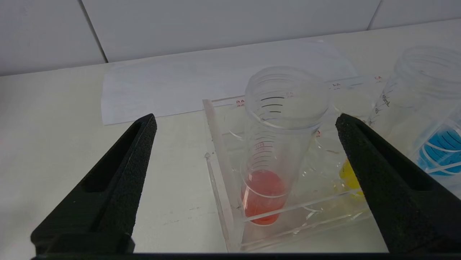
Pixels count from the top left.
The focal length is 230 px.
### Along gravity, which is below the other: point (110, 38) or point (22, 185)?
Point (22, 185)

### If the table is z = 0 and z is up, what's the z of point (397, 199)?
4.4 in

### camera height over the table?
7.2 in

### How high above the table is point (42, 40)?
1.5 in

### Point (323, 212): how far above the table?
0.0 in

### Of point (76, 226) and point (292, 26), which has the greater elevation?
Point (76, 226)

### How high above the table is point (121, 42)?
0.9 in

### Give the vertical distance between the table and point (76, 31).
1.7 in

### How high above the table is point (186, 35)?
0.9 in

